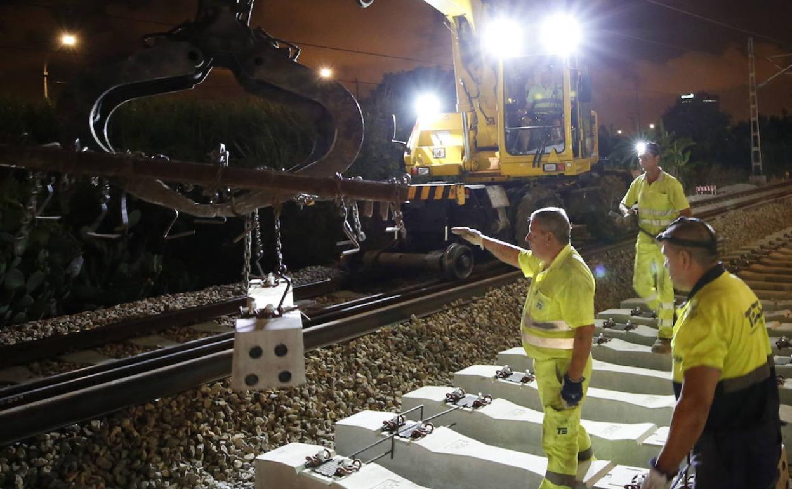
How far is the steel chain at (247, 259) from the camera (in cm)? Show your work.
Edge pixels: (248, 214), (245, 294)
Physical size ≈ 31.6 cm
Size in pixels = sqrt((248 - 245)^2 + (294 - 214)^2) = 80 px
Focal length ≈ 690 px
Distance = focal length * physical size / size in pixels = 690 * 31.6 / 80 = 272.6 cm
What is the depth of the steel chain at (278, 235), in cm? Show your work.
Edge pixels: (277, 205), (281, 275)
Physical size ≈ 27.8 cm
Size in pixels = sqrt((281 - 277)^2 + (275 - 205)^2) = 70 px
Distance = focal length * physical size / size in pixels = 690 * 27.8 / 70 = 274.0 cm
